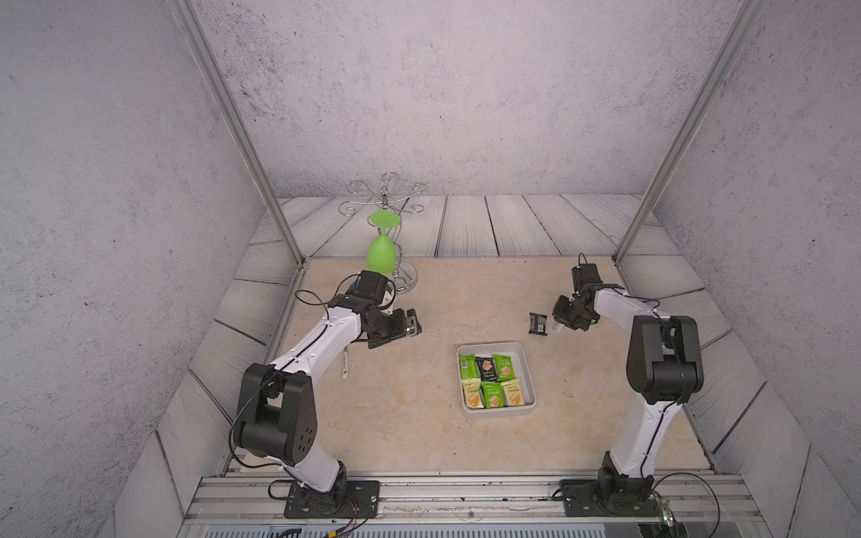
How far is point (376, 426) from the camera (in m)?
0.859
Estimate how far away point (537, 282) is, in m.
1.172
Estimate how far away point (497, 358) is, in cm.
96.2
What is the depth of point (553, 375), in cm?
94.3
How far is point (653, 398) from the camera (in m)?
0.553
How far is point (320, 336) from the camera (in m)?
0.548
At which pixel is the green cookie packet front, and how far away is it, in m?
(493, 392), 0.881 m
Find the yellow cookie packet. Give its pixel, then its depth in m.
(471, 388), 0.885 m
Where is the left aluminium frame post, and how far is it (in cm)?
(263, 179), 100.2 cm
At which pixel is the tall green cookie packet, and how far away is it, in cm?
(469, 370), 92.0 cm
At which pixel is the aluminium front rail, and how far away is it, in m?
(402, 499), 0.758 m
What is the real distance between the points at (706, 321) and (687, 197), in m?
0.340
